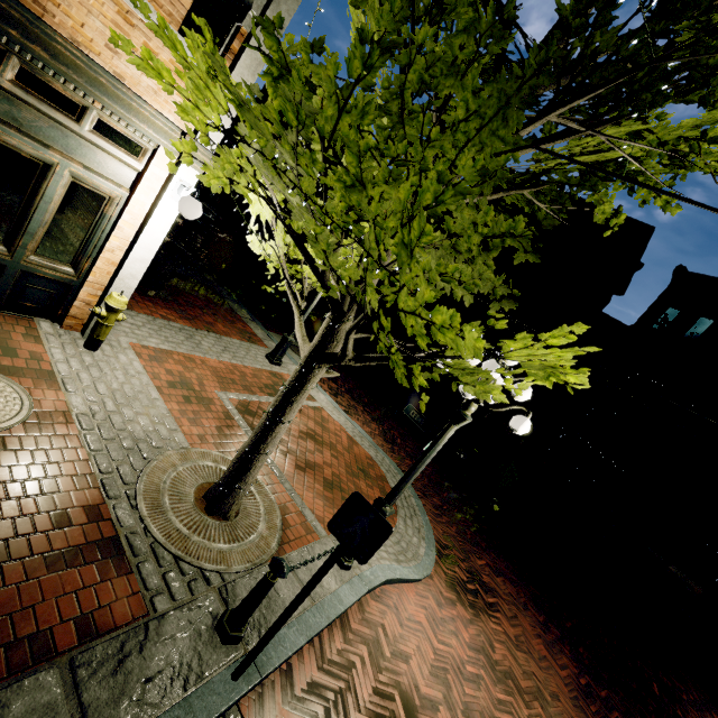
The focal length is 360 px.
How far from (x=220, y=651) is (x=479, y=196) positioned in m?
4.95

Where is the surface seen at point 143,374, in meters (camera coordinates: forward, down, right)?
(5.71, 0.24, -3.43)

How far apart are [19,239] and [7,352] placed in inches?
57.5

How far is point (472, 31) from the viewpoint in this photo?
2.21 m

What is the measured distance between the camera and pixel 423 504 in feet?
28.5

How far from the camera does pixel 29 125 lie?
407 centimetres

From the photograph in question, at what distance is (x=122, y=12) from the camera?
3.88 meters

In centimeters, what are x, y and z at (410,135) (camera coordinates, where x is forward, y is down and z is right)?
(266, -166, 38)

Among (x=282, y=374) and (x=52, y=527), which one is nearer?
(x=52, y=527)

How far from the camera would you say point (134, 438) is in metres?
4.48

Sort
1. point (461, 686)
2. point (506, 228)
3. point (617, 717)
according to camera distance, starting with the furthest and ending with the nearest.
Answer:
point (617, 717) > point (461, 686) > point (506, 228)

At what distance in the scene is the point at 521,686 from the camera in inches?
211

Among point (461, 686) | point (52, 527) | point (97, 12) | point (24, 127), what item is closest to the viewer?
point (52, 527)

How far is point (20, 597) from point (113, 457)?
1621 mm

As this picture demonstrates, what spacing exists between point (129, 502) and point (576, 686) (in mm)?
7892

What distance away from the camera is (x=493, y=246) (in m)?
2.73

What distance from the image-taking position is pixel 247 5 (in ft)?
15.1

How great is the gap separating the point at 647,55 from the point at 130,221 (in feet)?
19.1

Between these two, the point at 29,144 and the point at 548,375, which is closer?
the point at 548,375

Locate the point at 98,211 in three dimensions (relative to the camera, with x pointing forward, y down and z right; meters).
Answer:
(5.04, -2.07, -3.66)

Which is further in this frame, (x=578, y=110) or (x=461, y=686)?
(x=461, y=686)

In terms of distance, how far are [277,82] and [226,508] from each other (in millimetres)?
4168

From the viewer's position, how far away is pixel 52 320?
537 cm
